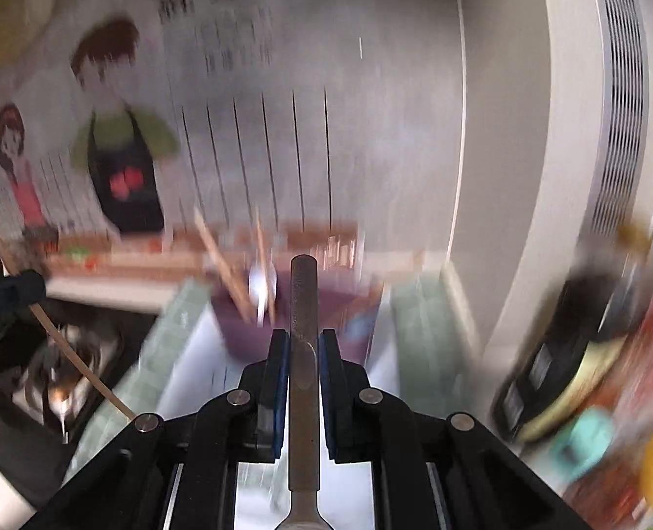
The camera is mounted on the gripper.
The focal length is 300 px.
From where the picture was taken, the surface at (85, 156) is about 39.5 cm away.
The z-distance from the camera to the surface at (416, 436) is 6.4 cm.
The camera is separated from the surface at (147, 94) by 33.8 cm.
